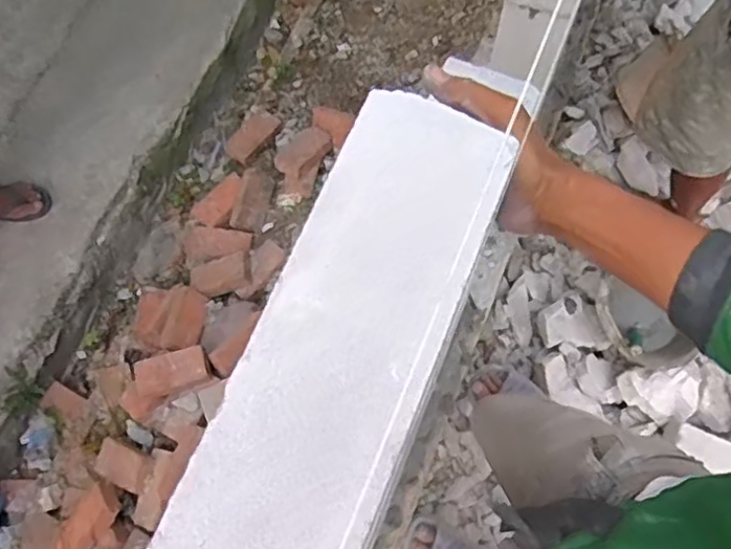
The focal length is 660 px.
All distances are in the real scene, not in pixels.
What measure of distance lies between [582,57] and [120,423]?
143.0 centimetres

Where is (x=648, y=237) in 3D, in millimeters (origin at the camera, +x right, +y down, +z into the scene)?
(188, -25, 435)

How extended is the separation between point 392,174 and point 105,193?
5.230 feet

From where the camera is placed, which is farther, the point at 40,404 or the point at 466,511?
the point at 40,404

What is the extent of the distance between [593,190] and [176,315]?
1.294 meters

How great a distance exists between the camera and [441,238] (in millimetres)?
378

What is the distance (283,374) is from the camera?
13.99 inches

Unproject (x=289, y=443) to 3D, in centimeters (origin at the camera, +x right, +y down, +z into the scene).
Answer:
(-4.0, 8.8, 34.3)

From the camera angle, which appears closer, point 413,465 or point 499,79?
point 499,79

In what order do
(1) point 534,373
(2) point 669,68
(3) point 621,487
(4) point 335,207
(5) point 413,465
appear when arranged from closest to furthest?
(4) point 335,207 < (3) point 621,487 < (2) point 669,68 < (5) point 413,465 < (1) point 534,373

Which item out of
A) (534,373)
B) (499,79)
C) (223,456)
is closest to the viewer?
(223,456)

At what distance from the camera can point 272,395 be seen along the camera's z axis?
13.84 inches

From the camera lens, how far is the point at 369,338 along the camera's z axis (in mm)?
360

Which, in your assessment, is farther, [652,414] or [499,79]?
[652,414]

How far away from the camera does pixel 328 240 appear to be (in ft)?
1.241

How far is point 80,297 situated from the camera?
1737mm

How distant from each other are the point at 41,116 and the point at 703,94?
5.457ft

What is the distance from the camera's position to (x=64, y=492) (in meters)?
1.513

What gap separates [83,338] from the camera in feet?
5.832

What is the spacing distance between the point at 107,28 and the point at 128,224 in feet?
2.010

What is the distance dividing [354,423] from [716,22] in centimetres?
95.7

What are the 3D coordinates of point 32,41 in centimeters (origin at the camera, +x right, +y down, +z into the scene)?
(-99.6, -69.8, 196.6)

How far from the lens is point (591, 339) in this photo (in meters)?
1.486
